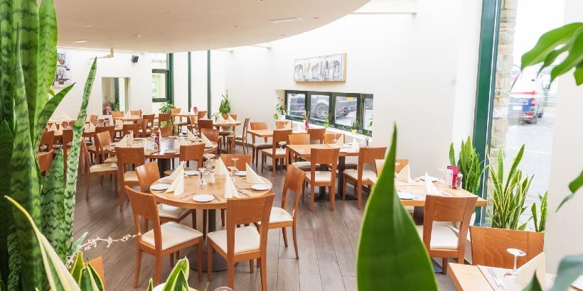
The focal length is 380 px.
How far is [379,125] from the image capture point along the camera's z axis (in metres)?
6.20

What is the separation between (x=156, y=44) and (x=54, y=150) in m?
3.26

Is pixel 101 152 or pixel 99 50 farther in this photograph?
pixel 99 50

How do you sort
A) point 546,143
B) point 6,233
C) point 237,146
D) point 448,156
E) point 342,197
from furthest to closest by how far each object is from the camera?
point 237,146 → point 342,197 → point 448,156 → point 546,143 → point 6,233

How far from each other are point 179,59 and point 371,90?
8424 millimetres

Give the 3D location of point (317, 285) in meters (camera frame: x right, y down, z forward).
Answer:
(0.20, 1.17, 3.31)

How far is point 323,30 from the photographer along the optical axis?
7685mm

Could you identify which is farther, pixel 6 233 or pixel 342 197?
pixel 342 197

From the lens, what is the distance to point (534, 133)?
3.74m

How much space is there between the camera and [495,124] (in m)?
4.27

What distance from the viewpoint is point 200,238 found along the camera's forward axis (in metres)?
3.14

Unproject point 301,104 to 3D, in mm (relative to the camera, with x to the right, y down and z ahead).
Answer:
(219, -992, 9074)

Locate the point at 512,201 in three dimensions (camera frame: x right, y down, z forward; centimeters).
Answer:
(187, 47, 347)

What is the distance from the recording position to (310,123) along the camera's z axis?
856 centimetres

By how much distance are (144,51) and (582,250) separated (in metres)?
10.5

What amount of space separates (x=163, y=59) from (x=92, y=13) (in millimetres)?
8574

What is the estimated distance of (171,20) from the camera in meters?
5.18

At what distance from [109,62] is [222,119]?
15.5 ft

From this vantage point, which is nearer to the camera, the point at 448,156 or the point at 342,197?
the point at 448,156

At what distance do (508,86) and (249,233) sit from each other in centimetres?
309

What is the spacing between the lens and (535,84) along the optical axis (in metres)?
3.71

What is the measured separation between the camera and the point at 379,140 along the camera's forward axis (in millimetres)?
6115

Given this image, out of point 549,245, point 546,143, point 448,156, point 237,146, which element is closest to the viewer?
point 549,245
